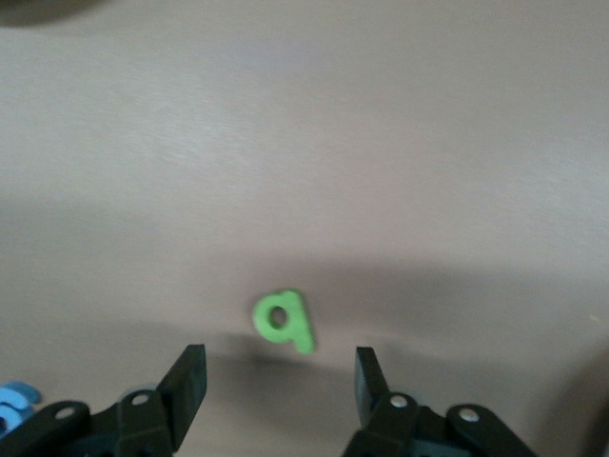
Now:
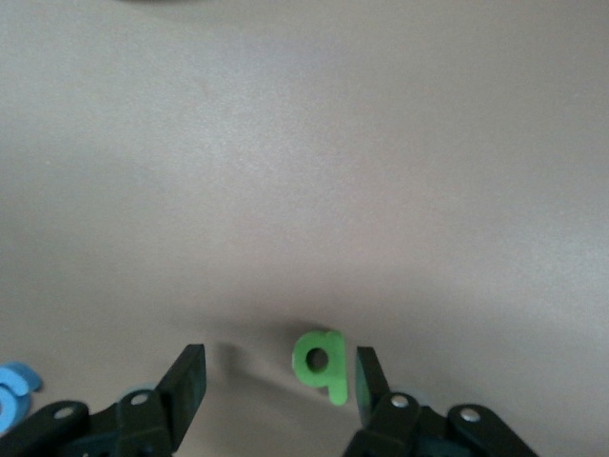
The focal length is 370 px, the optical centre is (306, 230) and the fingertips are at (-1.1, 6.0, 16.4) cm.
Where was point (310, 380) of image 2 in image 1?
[274, 336]
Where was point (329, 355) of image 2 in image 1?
[289, 311]
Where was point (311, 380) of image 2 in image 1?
[275, 336]
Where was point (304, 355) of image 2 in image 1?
[265, 315]
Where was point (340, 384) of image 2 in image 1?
[304, 335]
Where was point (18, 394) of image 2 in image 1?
[19, 408]
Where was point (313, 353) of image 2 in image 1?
[273, 311]
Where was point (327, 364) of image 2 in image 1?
[289, 319]
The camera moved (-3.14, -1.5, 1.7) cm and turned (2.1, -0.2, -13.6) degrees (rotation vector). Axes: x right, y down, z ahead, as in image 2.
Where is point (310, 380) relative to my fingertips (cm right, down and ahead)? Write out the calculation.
In image 1: (274, 336)
Lens distortion: small
Corrected for the turn = (274, 336) rotated by (-2.1, 0.2, 13.6) degrees = (249, 340)
Shift in x = 249 - 310 = -61 px
Pixels from centre = 249 - 306 = -57 px
Depth = (focal length × move right - pixels from centre × move ahead) / shift = (370 × (-3.14) - (-57) × 1.7) / (-61) = (-1161.8 - (-96.9)) / (-61) = -1064.9 / (-61) = 17.5 cm
Right of the camera = (x - centre x) × depth / focal length = (310 - 306) × 17.5 / 370 = 0.2 cm
Down from the camera = (y - centre y) × depth / focal length = (380 - 230) × 17.5 / 370 = 7.1 cm
From the fingertips = (right, down, depth) - fingertips = (0.2, 7.1, 17.5) - (-1.1, 6.0, 16.4) = (1.3, 1.1, 1.1) cm
Is that point where the fingertips would close? maybe
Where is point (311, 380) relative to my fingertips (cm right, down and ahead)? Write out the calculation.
In image 1: (275, 336)
Lens distortion: small
Corrected for the turn = (275, 336) rotated by (-2.1, 0.2, 13.6) degrees = (250, 340)
Shift in x = 250 - 311 = -61 px
Pixels from centre = 250 - 306 = -56 px
Depth = (focal length × move right - pixels from centre × move ahead) / shift = (370 × (-3.14) - (-56) × 1.7) / (-61) = (-1161.8 - (-95.2)) / (-61) = -1066.6 / (-61) = 17.5 cm
Right of the camera = (x - centre x) × depth / focal length = (311 - 306) × 17.5 / 370 = 0.2 cm
Down from the camera = (y - centre y) × depth / focal length = (380 - 230) × 17.5 / 370 = 7.1 cm
From the fingertips = (right, down, depth) - fingertips = (0.2, 7.1, 17.5) - (-1.1, 6.0, 16.4) = (1.3, 1.1, 1.1) cm
Is that point where the fingertips would close? maybe
